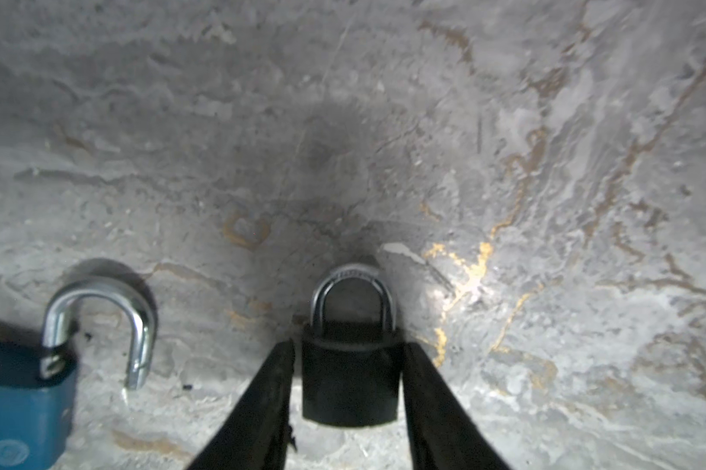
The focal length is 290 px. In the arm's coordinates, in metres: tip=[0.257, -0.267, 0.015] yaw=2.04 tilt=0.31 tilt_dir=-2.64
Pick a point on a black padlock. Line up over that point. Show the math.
Black padlock: at (350, 377)
Spot straight below the gripper: (346, 365)
Offset right in the image ≈ 0.001 m
Offset up in the image ≈ 0.003 m
Image right, in the arm's axes = (cos(yaw), sin(yaw)) = (cos(2.04), sin(2.04)) = (-0.452, 0.892)
Image up, in the arm's axes = (-sin(yaw), cos(yaw)) = (-0.892, -0.452)
Move = offset right * image right + offset up * image up = 0.001 * (-0.452, 0.892) + 0.003 * (-0.892, -0.452) = (-0.003, 0.000) m
Goal = tip + move = (0.257, -0.267) + (-0.003, 0.000) = (0.254, -0.267) m
Distance to move = sqrt((-0.003)^2 + 0.000^2) = 0.003 m
Lined up before moving (within 0.02 m)? 0.003 < 0.02, so yes
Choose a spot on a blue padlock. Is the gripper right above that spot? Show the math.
Blue padlock: at (4, 404)
Spot straight below the gripper: (346, 365)
Offset right in the image ≈ -0.108 m
Offset up in the image ≈ -0.009 m
Image right, in the arm's axes = (cos(yaw), sin(yaw)) = (cos(2.04), sin(2.04)) = (-0.452, 0.892)
Image up, in the arm's axes = (-sin(yaw), cos(yaw)) = (-0.892, -0.452)
Move = offset right * image right + offset up * image up = -0.108 * (-0.452, 0.892) + (-0.009) * (-0.892, -0.452) = (0.057, -0.092) m
Goal = tip + move = (0.257, -0.267) + (0.057, -0.092) = (0.314, -0.359) m
Distance to move = sqrt(0.057^2 + (-0.092)^2) = 0.108 m
Lined up (within 0.02 m)? 0.108 >= 0.02, so no
